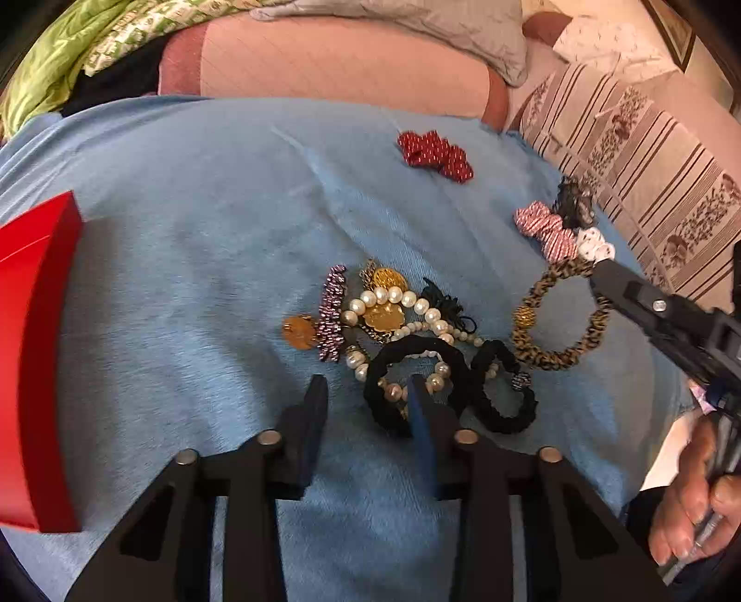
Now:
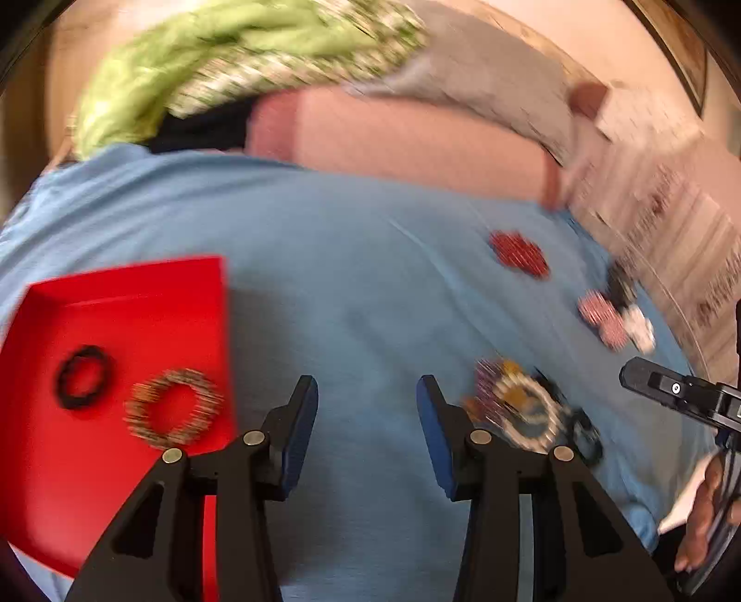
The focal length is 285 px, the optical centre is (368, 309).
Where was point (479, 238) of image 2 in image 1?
[384, 141]
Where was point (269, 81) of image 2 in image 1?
[171, 21]
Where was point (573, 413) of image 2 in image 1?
[487, 346]
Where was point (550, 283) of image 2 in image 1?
[476, 188]
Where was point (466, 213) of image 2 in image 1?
[380, 122]
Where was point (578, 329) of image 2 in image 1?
[510, 240]
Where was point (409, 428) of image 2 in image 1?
[207, 354]
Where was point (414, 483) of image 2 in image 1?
[202, 428]
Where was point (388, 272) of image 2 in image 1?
[246, 177]
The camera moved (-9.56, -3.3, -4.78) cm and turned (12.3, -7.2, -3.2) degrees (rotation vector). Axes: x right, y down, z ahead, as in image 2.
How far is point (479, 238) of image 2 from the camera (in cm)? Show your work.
In image 1: (384, 141)
Lens distortion: too large to triangulate
Depth ~ 41.4 cm
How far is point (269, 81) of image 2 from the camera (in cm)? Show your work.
In image 1: (171, 21)
Lens distortion: too large to triangulate
Depth ~ 39.7 cm
